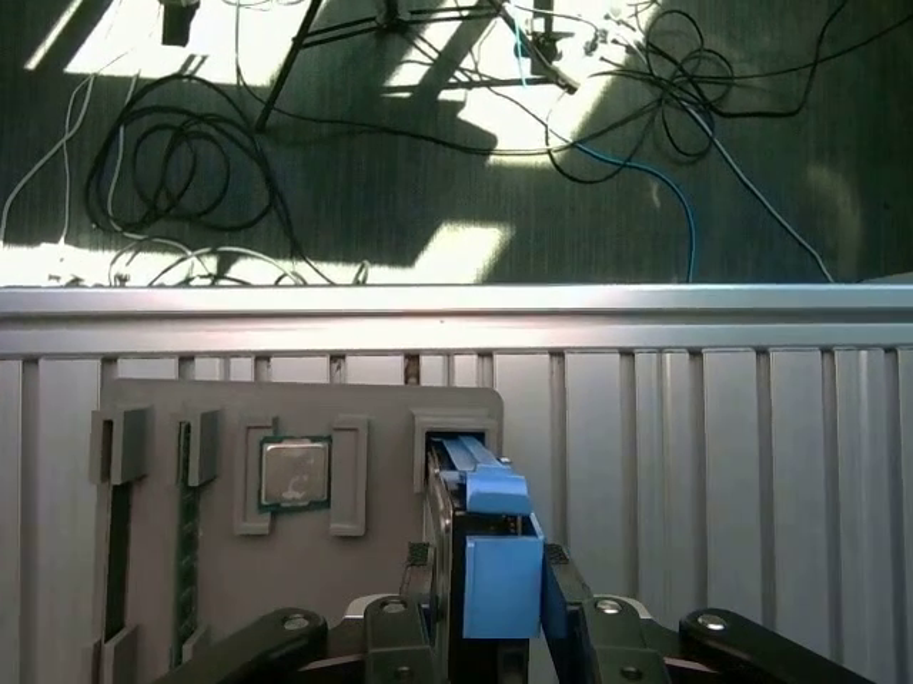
Is the disk a place that the grey holder tray at <173, 406> reaches by moving closer to the camera or farther from the camera?
Closer.
How must the processor chip at <293, 472> translate in the camera frame (left/right, up/down, forward/back) to arrive where the grey holder tray at <173, 406> is?
6.3 centimeters to the left; 3.3 centimeters up; 0.4 centimeters forward.
From the camera's view, to reach the grey holder tray at <173, 406>, which way must the disk travel horizontally?
Left.
I need to know whether the processor chip is too wide for fingers that open to 1 centimeter. Is it? Write 1 for yes and 0 for no.
1
